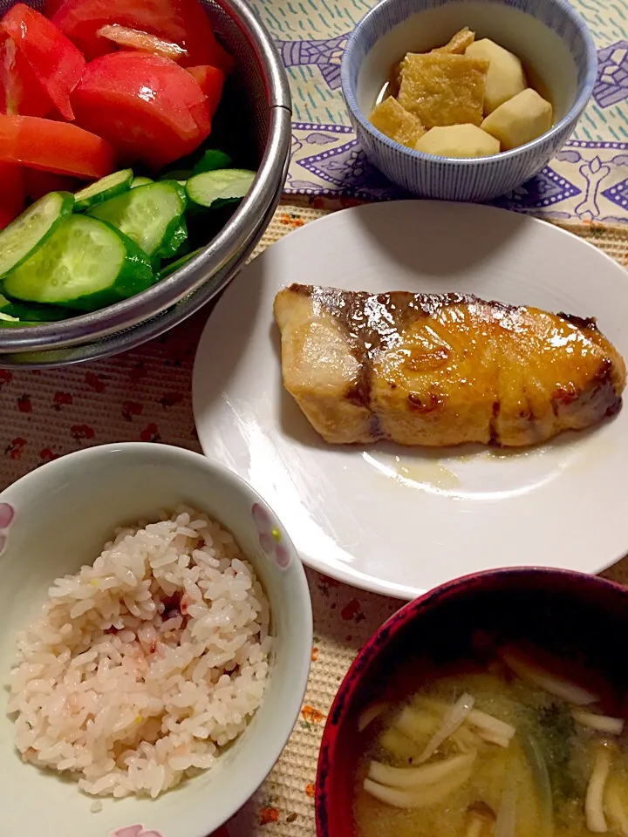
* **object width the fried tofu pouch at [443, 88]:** 0.039 metres
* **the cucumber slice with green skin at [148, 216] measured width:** 0.029 metres
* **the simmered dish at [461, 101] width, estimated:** 0.079 metres
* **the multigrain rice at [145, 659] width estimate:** 0.084 metres
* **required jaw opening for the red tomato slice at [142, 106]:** 0.047 metres
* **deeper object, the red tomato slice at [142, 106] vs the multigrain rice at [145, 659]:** the red tomato slice
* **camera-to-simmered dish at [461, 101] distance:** 0.498 metres
